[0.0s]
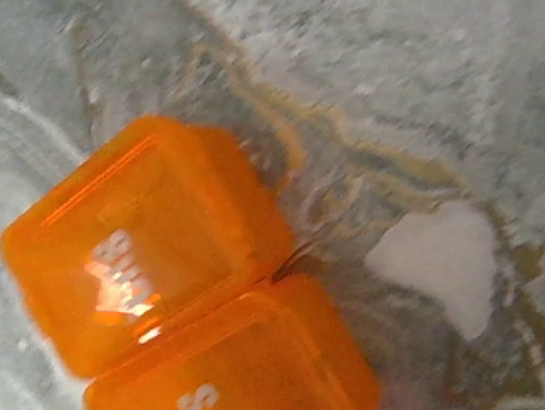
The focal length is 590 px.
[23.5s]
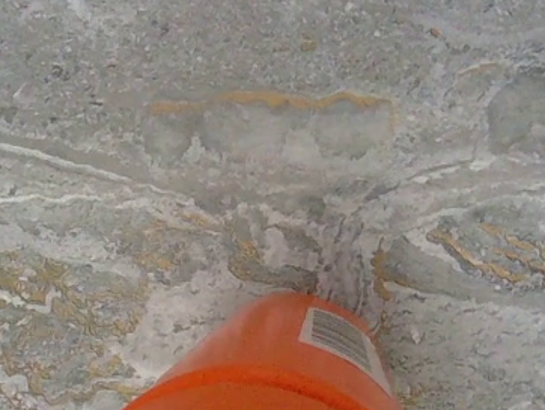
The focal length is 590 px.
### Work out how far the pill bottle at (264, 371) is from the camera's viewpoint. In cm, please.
7.6cm

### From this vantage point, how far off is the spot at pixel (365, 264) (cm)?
16.1cm

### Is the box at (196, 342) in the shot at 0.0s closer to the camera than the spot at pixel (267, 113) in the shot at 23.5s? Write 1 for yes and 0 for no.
1

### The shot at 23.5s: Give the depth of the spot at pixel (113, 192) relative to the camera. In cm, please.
17.1cm

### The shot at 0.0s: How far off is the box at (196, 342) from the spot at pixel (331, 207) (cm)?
3.3cm

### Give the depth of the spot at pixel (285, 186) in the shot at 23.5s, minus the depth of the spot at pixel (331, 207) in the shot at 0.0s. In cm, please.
6.6cm

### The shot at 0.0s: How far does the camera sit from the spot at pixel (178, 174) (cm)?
8.3cm

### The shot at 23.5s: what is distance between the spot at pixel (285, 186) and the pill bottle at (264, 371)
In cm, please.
9.3cm

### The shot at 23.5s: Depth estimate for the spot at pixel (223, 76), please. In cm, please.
16.8cm

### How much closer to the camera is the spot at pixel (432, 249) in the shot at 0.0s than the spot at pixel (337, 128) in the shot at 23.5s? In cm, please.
6.9cm

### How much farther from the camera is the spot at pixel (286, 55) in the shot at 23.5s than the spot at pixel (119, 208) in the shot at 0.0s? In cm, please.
8.0cm

